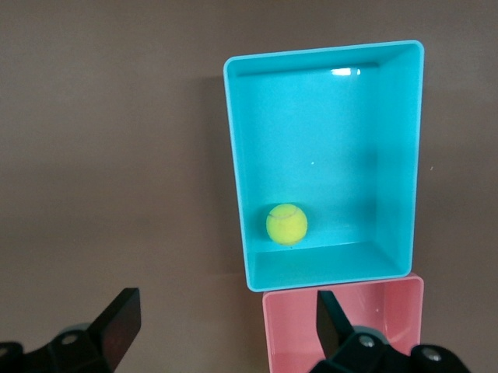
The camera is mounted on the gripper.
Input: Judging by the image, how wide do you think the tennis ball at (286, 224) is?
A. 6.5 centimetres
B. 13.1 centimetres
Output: A. 6.5 centimetres
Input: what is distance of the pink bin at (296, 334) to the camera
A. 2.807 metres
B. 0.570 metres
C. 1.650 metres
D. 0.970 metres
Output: B. 0.570 metres
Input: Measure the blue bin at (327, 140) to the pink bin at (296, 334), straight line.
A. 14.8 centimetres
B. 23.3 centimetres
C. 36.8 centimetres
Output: C. 36.8 centimetres
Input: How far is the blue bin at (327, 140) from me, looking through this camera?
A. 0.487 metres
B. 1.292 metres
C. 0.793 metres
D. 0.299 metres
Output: A. 0.487 metres
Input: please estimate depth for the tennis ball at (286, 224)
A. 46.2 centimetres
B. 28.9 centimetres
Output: A. 46.2 centimetres
